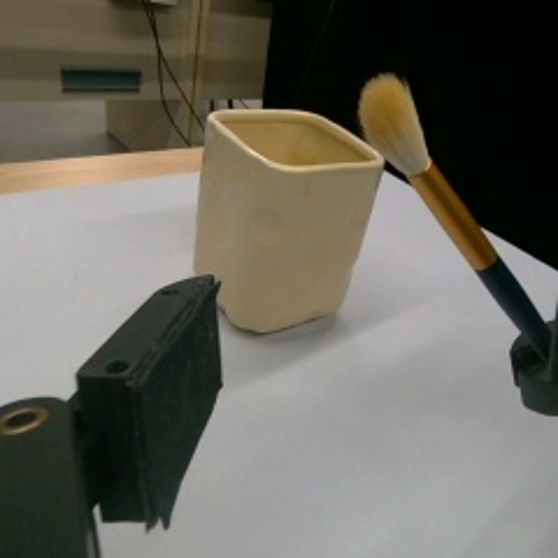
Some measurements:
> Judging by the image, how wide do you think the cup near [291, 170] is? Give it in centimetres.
9.5
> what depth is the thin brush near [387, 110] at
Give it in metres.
0.098
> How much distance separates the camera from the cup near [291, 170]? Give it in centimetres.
23.7
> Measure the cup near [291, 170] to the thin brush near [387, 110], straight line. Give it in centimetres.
14.3
